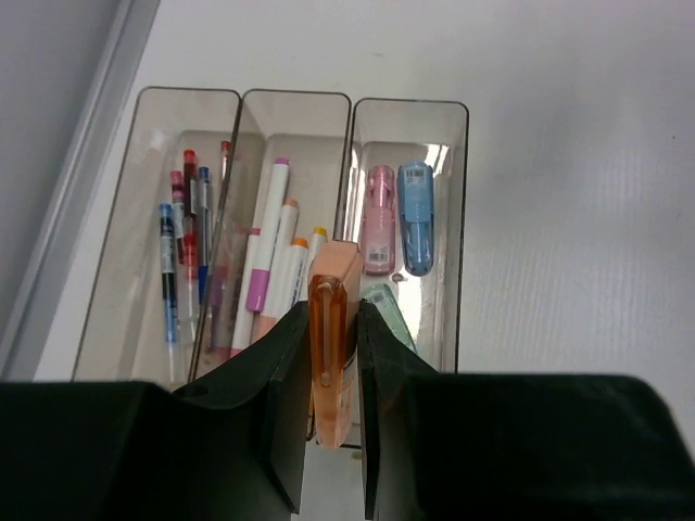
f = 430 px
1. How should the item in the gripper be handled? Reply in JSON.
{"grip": "hold firmly by its sides without squeezing too hard", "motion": "lift clear of the tray walls before moving sideways", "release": "lower it gently before opening the jaws"}
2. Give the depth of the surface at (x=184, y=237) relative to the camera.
329mm
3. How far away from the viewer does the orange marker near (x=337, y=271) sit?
117mm
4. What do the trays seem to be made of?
Clear, slightly tinted plastic
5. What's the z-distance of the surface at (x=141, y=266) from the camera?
341mm
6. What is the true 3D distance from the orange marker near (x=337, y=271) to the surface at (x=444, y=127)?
239mm
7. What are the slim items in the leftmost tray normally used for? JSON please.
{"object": "pens", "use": "writing or drawing"}
